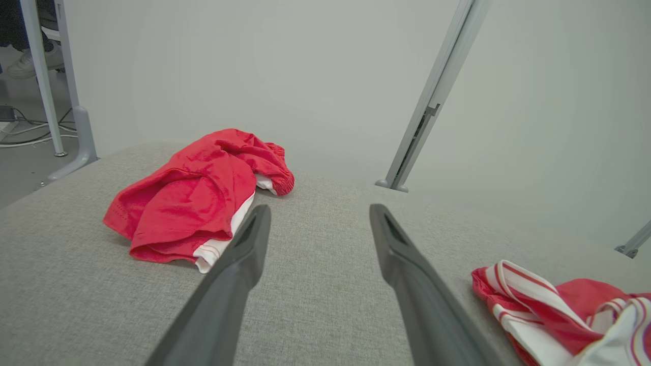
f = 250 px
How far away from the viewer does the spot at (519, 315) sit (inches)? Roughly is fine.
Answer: 8 inches
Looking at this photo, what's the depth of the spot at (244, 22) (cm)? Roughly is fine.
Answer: 61 centimetres
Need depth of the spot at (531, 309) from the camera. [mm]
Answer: 213 millimetres
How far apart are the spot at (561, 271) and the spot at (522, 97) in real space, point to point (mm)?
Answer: 537 millimetres
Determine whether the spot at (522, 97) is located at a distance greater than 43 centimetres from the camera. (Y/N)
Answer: Y
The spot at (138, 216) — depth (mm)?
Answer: 222 millimetres
